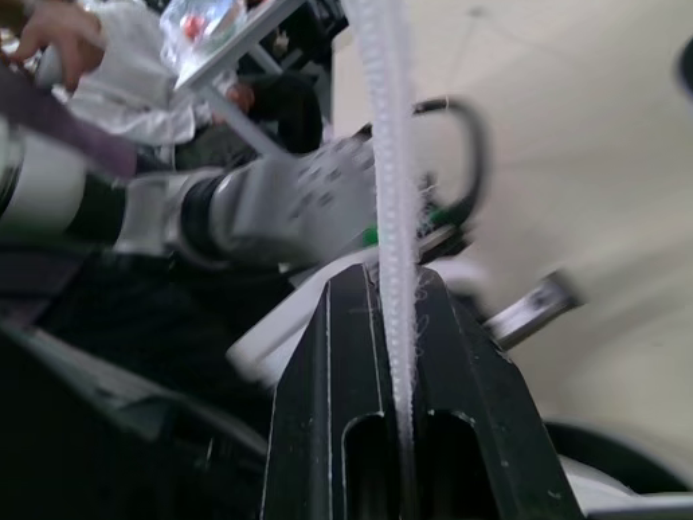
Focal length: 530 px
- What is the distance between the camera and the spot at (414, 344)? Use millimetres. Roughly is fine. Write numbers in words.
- sixty-seven millimetres
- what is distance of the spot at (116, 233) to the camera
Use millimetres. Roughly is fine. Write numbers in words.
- three hundred forty-one millimetres
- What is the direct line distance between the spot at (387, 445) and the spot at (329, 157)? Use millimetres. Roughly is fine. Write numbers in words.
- two hundred twenty-four millimetres
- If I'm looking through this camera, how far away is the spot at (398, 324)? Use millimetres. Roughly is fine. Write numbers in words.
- sixty-seven millimetres
